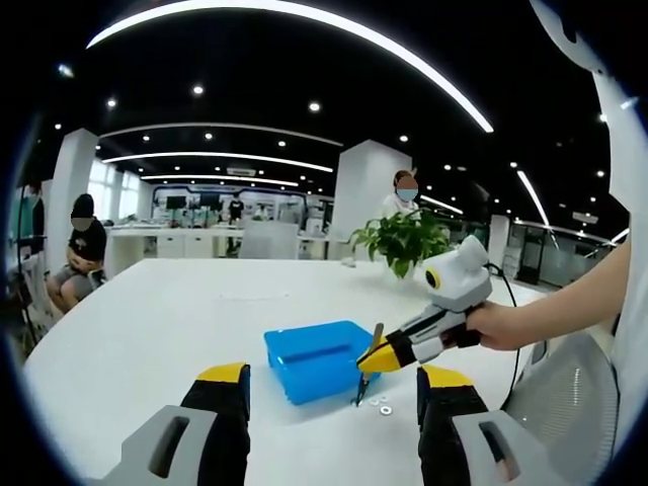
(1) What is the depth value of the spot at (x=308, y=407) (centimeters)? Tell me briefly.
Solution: The spot at (x=308, y=407) has a depth from the camera of 23 cm.
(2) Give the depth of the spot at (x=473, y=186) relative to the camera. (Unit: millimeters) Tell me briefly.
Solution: The range from the camera to the spot at (x=473, y=186) is 1666 mm.
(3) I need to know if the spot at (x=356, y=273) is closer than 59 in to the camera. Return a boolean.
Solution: True
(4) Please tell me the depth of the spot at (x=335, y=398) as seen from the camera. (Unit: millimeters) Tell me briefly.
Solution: The spot at (x=335, y=398) lies at roughly 252 mm from the camera.
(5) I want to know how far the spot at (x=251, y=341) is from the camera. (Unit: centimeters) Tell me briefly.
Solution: The estimated depth of the spot at (x=251, y=341) from the camera is 36 cm.
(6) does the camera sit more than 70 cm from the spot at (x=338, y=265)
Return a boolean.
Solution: True
